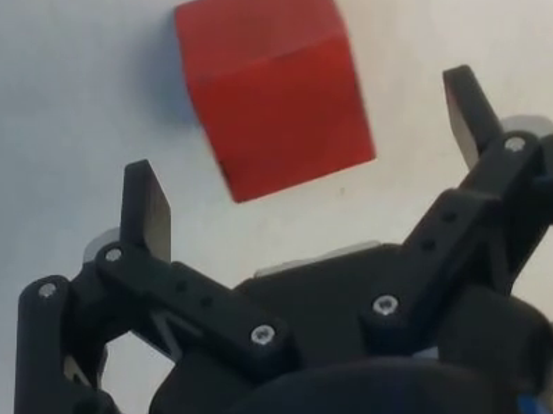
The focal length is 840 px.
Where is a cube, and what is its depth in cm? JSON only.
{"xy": [275, 77], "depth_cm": 24.6}
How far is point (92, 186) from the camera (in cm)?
33.1
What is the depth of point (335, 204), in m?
0.35
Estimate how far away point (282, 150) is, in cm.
26.5
